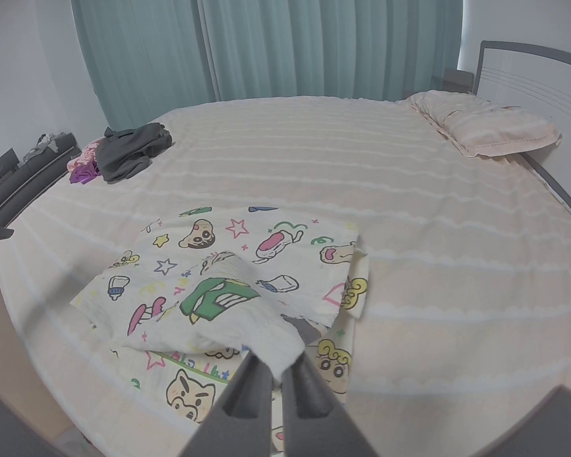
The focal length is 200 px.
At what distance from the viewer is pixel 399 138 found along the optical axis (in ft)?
1.716

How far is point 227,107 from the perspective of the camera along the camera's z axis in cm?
100.0

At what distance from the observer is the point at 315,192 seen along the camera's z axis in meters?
0.343

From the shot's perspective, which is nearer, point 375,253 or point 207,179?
point 375,253

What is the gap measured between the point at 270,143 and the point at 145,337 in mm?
508

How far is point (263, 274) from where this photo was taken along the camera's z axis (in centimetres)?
17.4

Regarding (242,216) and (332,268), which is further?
(242,216)

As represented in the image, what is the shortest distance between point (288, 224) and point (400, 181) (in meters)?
0.274

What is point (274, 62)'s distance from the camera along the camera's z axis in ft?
3.883

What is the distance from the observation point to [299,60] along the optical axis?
114.6cm

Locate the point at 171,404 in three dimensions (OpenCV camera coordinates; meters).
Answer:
(-0.094, 0.148, 0.121)

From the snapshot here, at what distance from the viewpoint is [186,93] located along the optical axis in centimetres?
142.6

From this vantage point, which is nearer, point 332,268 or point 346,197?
point 332,268

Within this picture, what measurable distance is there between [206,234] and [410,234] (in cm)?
26.9

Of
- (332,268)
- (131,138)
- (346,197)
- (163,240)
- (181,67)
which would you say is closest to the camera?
(332,268)

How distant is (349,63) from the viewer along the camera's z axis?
109.2 cm

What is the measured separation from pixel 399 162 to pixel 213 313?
0.466 metres

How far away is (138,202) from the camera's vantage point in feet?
1.208

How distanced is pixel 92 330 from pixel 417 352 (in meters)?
0.366

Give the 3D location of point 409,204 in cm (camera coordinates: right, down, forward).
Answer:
(20.3, -3.9, 30.8)

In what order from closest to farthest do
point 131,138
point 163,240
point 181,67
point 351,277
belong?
point 351,277 → point 163,240 → point 131,138 → point 181,67

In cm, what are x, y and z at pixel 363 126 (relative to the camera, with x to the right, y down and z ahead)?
(25.2, -32.4, 59.9)

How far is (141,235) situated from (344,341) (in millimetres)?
281
